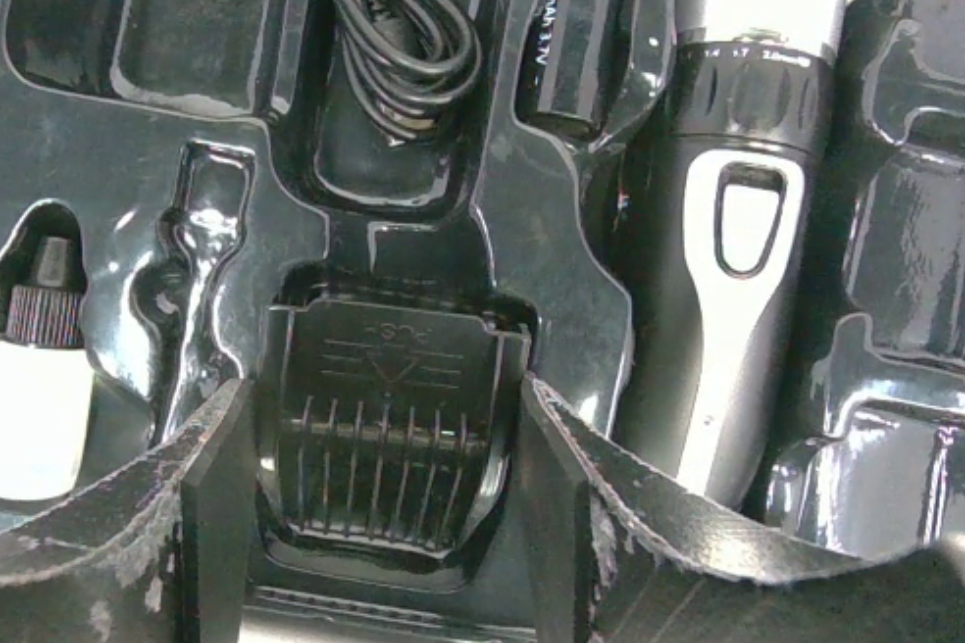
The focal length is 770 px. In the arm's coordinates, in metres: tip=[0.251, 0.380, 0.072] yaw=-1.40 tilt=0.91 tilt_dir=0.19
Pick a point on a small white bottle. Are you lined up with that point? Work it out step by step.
Small white bottle: pixel (40, 375)
Where the gripper would land, going straight down: (390, 400)
Offset right in the image ≈ -0.071 m
Offset up in the image ≈ 0.004 m
Image right, in the arm's axes = (cos(yaw), sin(yaw)) = (cos(-1.40), sin(-1.40)) = (0.170, -0.985)
Image up, in the arm's axes = (-sin(yaw), cos(yaw)) = (0.985, 0.170)
Move = offset right × image right + offset up × image up = -0.071 × (0.170, -0.985) + 0.004 × (0.985, 0.170) = (-0.008, 0.071) m
Target = tip + move = (0.251, 0.380) + (-0.008, 0.071) = (0.243, 0.451) m
Length of the move = √((-0.008)² + 0.071²) = 0.071 m
Lined up (within 0.02 m)? 0.071 ≥ 0.02, so no
